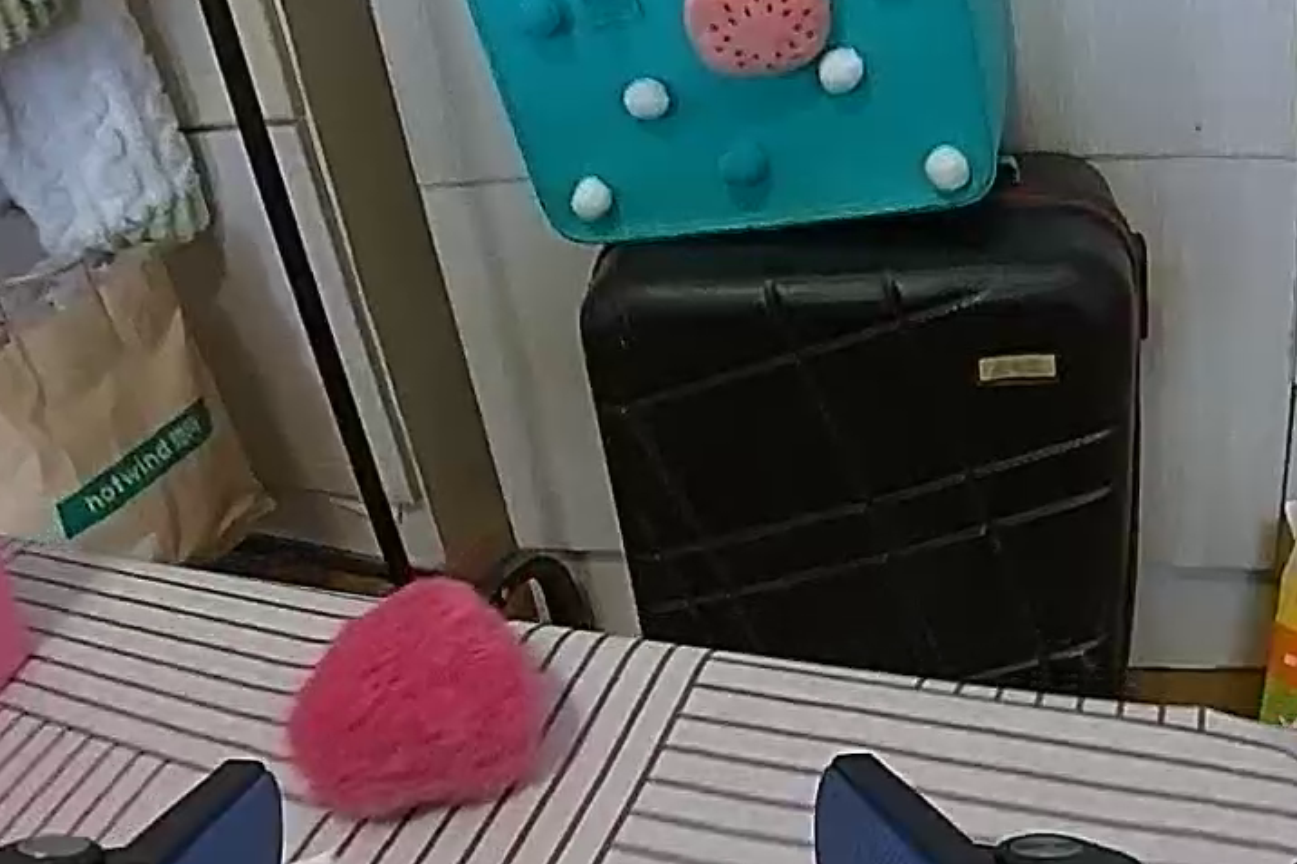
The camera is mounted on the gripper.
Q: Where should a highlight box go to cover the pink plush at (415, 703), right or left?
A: left
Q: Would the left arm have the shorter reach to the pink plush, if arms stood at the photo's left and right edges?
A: yes
